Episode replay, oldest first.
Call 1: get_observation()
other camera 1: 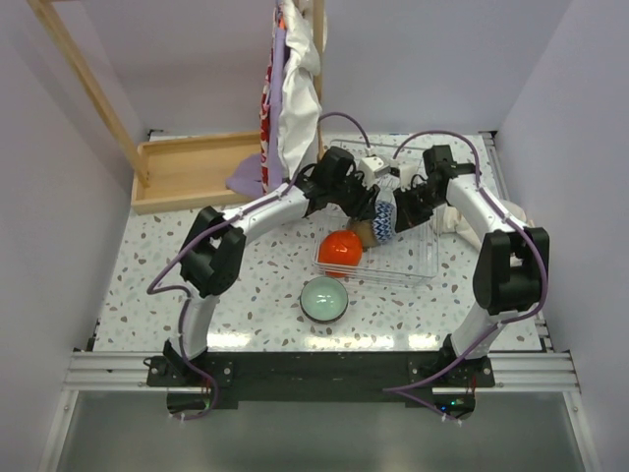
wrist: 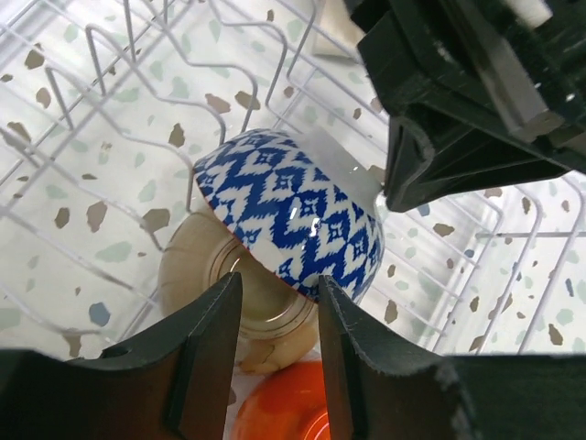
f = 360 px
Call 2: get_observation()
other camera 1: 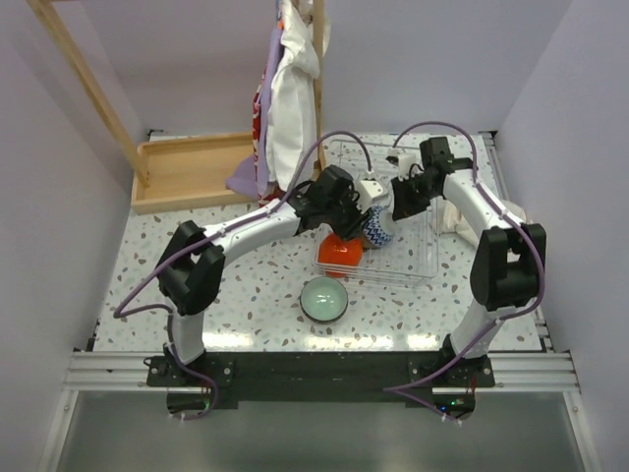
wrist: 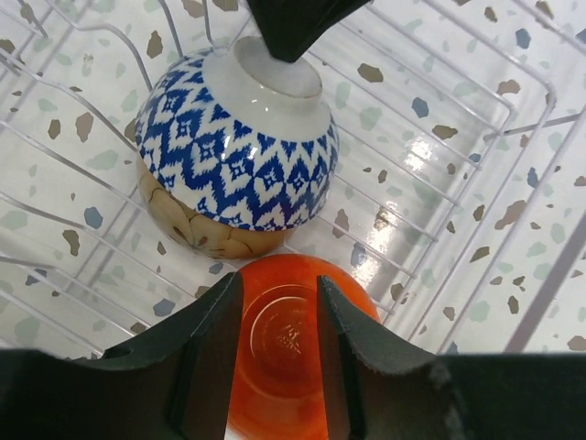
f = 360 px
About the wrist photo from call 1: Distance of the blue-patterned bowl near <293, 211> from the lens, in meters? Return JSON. {"estimate_m": 0.149}
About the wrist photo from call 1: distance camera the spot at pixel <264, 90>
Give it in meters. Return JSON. {"estimate_m": 0.279}
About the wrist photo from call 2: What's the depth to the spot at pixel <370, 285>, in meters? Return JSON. {"estimate_m": 0.265}
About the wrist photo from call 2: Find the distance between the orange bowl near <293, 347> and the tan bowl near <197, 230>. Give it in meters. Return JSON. {"estimate_m": 0.076}
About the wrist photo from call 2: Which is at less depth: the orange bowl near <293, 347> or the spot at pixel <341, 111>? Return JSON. {"estimate": "orange bowl near <293, 347>"}
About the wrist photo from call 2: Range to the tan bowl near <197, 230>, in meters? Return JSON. {"estimate_m": 0.183}
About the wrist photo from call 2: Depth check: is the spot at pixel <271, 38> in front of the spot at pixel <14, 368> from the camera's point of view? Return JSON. {"estimate": false}
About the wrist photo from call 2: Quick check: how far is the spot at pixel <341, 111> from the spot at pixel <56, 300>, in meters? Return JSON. {"estimate_m": 0.247}
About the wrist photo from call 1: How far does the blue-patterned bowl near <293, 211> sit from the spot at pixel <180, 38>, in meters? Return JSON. {"estimate_m": 0.201}
